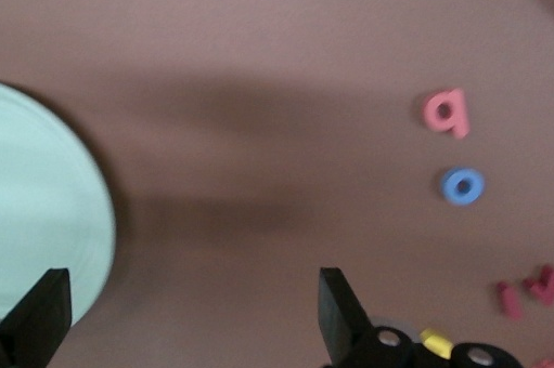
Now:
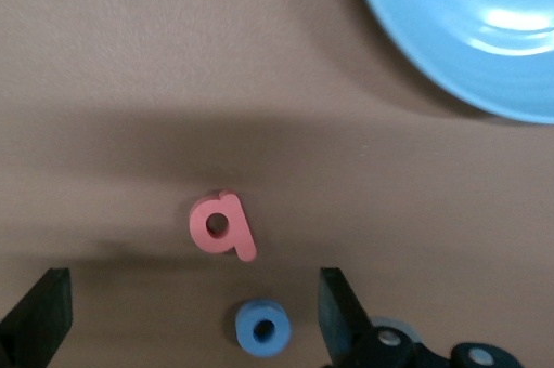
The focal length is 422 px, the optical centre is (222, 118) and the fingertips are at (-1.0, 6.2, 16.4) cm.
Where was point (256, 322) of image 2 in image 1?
[458, 181]
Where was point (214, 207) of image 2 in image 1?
[444, 98]
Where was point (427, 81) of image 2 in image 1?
out of view
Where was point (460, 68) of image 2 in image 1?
out of view
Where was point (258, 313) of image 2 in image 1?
[461, 174]
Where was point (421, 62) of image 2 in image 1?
out of view
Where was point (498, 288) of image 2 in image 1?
out of view
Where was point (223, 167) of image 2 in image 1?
[453, 70]
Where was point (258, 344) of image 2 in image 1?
[459, 195]
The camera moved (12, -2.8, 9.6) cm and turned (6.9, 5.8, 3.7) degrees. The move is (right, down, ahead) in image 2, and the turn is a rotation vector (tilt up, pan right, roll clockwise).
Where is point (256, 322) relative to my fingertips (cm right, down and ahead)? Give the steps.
In image 1: (458, 181)
Lens distortion: small
With the camera's turn undone = (458, 181) rotated by (-6.9, -5.8, -3.7) degrees = (414, 216)
Shift in x = 414 − 256 = 158 px
Pixels from centre = 414 − 222 = 192 px
Depth = (focal length × move right − pixels from centre × move ahead) ÷ shift = (422 × 12 − 192 × 9.6) ÷ 158 = (5064 − 1843.2) ÷ 158 = 3220.8 ÷ 158 = 20.4 cm
Right of the camera = (x − centre x) × depth ÷ focal length = (256 − 222) × 20.4 ÷ 422 = 1.6 cm
Down from the camera = (y − centre y) × depth ÷ focal length = (322 − 118) × 20.4 ÷ 422 = 9.9 cm
From the fingertips = (right, down, depth) − fingertips = (1.6, 9.9, 20.4) − (-1.0, 6.2, 16.4) = (2.6, 3.7, 4.0) cm
Would the fingertips close on that exact spot? no
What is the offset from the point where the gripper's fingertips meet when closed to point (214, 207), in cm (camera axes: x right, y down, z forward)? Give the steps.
In image 1: (444, 98)
Lens distortion: small
With the camera's turn undone = (444, 98) rotated by (-6.9, -5.8, -3.7) degrees = (392, 136)
Shift in x = 392 − 214 = 178 px
Pixels from centre = 392 − 222 = 170 px
Depth = (focal length × move right − pixels from centre × move ahead) ÷ shift = (422 × 12 − 170 × 9.6) ÷ 178 = (5064 − 1632) ÷ 178 = 3432 ÷ 178 = 19.3 cm
Right of the camera = (x − centre x) × depth ÷ focal length = (214 − 222) × 19.3 ÷ 422 = -0.4 cm
Down from the camera = (y − centre y) × depth ÷ focal length = (207 − 118) × 19.3 ÷ 422 = 4.1 cm
From the fingertips = (right, down, depth) − fingertips = (-0.4, 4.1, 19.3) − (-1.0, 6.2, 16.4) = (0.6, -2.1, 2.9) cm
Would the fingertips close on that exact spot? no
